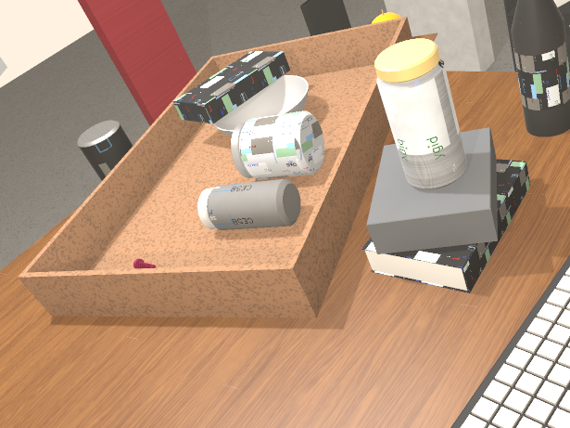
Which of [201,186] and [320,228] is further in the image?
[201,186]

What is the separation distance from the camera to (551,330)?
52.8cm

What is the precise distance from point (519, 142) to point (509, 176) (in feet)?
0.412

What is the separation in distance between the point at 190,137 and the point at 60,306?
0.420 m

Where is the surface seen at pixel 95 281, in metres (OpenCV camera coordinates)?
(-0.229, 0.082, 0.767)

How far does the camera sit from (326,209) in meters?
0.708

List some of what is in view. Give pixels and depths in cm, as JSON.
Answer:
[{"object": "jar", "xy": [249, 205], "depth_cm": 79.6}]

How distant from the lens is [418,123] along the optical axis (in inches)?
23.09

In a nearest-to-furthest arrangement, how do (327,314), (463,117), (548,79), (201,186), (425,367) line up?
(425,367)
(327,314)
(548,79)
(463,117)
(201,186)

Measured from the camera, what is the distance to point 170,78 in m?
2.868

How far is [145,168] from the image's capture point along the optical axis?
1033 mm

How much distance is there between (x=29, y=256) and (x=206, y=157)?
0.322m

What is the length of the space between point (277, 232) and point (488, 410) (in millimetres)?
393

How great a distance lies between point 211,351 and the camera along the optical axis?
692mm

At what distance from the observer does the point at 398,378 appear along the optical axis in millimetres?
569

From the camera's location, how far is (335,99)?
1057 millimetres

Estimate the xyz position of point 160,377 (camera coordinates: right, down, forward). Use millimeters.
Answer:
(-136, 179, 690)
